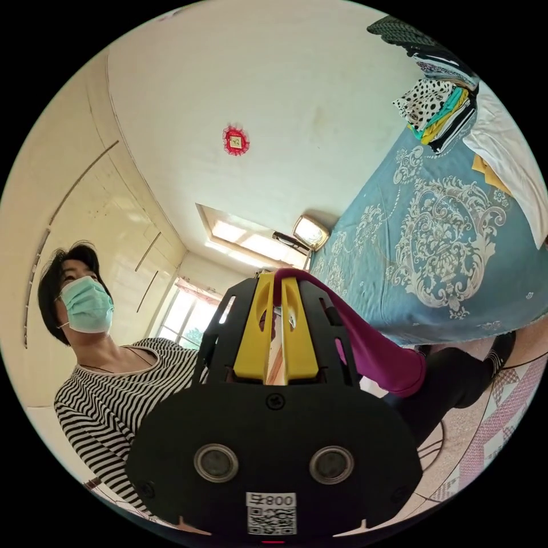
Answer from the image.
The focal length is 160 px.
- range to the spot at <182, 225> (meters): 2.80
- the spot at <186, 239> depth beyond the spot at <200, 198> (meters): 1.51
- depth at the spot at <246, 241> (meters): 2.70
- lens-to-spot at <191, 179> distance (meters): 1.57
- the spot at <265, 200> distance from viewpoint (meters): 1.56
- estimated depth of the spot at <220, 357> (meters): 0.06
